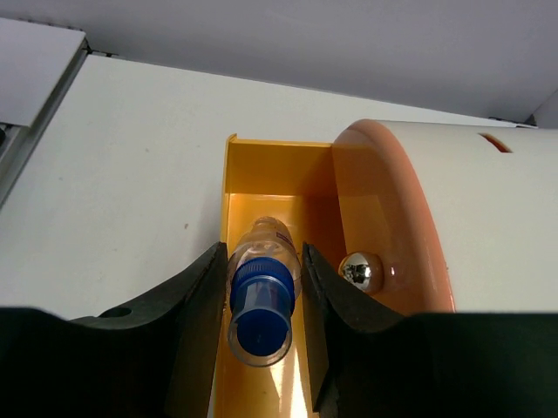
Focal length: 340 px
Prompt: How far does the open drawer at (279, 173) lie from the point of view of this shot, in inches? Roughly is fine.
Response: 11 inches

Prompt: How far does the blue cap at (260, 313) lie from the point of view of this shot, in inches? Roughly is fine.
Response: 4 inches

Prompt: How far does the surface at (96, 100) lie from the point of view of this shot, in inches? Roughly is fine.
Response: 18 inches

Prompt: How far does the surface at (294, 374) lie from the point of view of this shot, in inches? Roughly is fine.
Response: 10 inches

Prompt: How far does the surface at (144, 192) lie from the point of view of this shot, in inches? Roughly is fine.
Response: 16 inches

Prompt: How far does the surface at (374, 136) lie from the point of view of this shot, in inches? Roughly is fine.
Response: 7 inches

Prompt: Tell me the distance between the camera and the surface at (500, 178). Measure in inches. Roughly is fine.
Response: 6 inches

